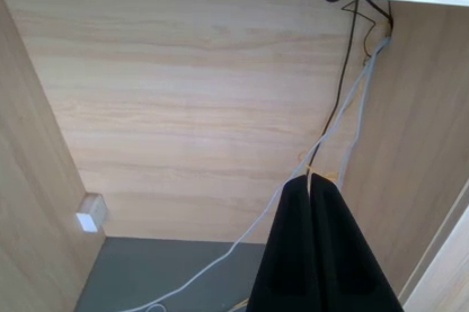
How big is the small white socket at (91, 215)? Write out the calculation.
True size ≈ 10.7 cm
Opposite edges: (91, 193), (91, 232)
Size in pixels = 232 - 193 = 39 px
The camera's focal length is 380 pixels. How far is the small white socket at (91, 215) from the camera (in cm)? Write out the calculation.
Distance = focal length * true size / size in pixels = 380 * 10.7 / 39 = 104.3 cm
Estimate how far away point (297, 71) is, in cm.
77.0
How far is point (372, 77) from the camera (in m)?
0.745
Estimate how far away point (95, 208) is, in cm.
101.0
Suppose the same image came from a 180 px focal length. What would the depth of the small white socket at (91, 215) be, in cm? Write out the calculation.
Distance = focal length * true size / size in pixels = 180 * 10.7 / 39 = 49.4 cm
